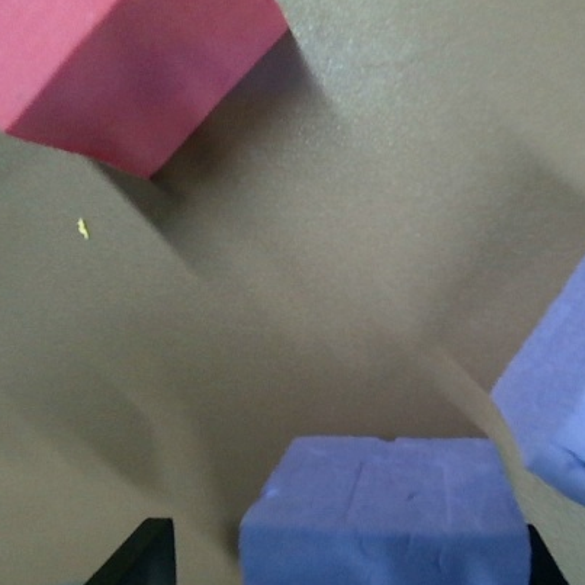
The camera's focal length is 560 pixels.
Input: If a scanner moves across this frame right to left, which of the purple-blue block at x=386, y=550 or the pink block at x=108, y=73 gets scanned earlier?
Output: the purple-blue block
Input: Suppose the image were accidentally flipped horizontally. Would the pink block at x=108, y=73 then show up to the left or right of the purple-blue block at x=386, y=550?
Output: right
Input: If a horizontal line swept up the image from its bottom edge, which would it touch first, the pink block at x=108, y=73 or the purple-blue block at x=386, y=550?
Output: the purple-blue block
